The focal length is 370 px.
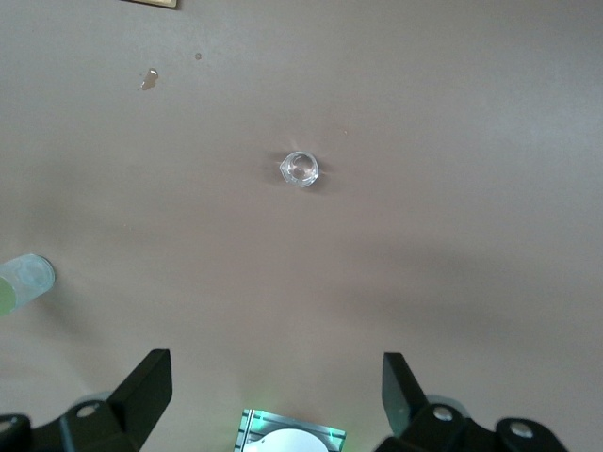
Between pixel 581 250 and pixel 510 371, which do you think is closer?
pixel 581 250

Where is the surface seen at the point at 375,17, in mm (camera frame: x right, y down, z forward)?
(97, -287, 494)

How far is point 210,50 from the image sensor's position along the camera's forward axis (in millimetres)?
516

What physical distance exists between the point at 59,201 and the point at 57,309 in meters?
0.198

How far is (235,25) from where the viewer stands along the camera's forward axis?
1.660 ft

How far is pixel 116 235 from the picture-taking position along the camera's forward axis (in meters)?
0.599

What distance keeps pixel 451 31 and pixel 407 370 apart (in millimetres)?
510

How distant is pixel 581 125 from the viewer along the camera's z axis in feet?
1.695

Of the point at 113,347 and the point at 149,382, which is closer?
the point at 149,382

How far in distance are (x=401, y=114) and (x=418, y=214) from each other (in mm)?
152

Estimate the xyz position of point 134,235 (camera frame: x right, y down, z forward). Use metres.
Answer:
(-0.279, 0.013, 0.597)

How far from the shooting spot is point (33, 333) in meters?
0.658

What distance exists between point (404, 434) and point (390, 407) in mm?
44

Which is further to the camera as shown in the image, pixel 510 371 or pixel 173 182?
pixel 510 371

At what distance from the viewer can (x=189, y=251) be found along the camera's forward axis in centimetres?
60.0

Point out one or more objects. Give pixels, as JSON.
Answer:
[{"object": "clear glass", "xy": [300, 169]}]

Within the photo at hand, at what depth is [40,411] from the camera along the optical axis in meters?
0.702

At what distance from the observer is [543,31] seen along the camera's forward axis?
0.488 meters
